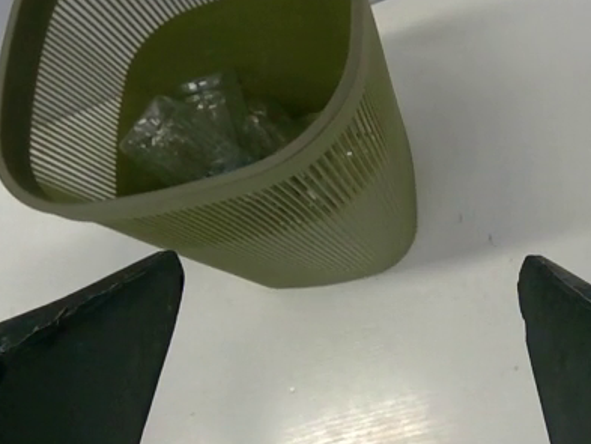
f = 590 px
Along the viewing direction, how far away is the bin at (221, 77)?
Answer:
560 millimetres
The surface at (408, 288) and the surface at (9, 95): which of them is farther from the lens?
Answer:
the surface at (408, 288)
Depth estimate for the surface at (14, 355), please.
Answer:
91 millimetres
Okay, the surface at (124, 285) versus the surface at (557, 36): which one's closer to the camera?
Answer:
the surface at (124, 285)
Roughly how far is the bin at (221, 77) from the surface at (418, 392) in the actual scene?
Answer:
343 millimetres
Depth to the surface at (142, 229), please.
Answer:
393 millimetres
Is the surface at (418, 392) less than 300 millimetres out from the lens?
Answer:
no
